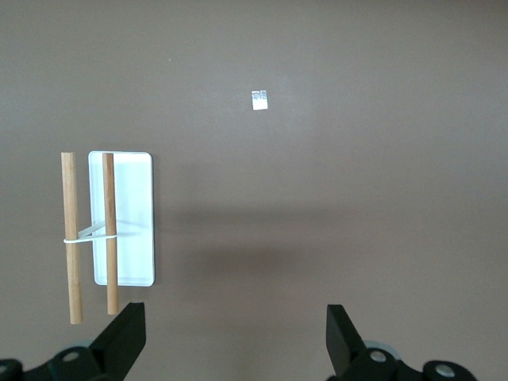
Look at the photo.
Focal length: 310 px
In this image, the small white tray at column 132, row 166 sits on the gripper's left.
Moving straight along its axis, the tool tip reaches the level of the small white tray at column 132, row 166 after 36.8 centimetres.
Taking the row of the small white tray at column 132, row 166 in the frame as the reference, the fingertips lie below it.
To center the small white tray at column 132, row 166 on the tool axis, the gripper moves 20.1 centimetres left and 7.8 centimetres up.
